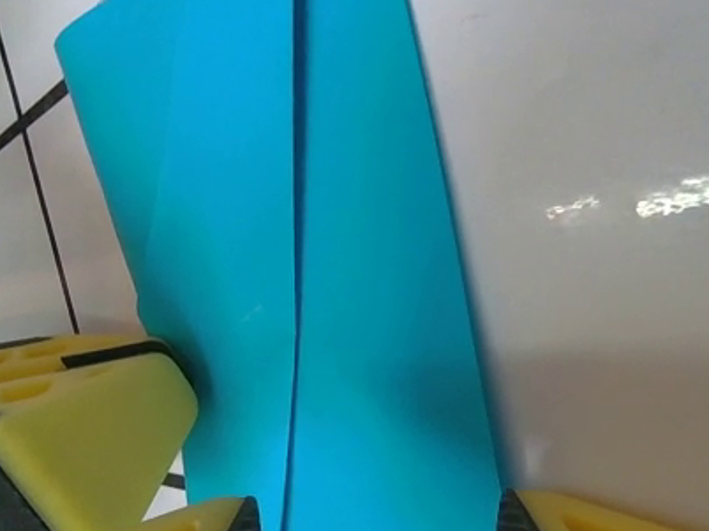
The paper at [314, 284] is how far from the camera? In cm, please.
11.5 cm.
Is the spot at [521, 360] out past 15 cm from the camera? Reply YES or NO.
NO.
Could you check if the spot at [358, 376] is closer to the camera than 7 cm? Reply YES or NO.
NO.
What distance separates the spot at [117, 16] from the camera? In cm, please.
14.3 cm.
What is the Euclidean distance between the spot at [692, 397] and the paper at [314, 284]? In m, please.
0.060 m.
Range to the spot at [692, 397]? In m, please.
0.076 m.
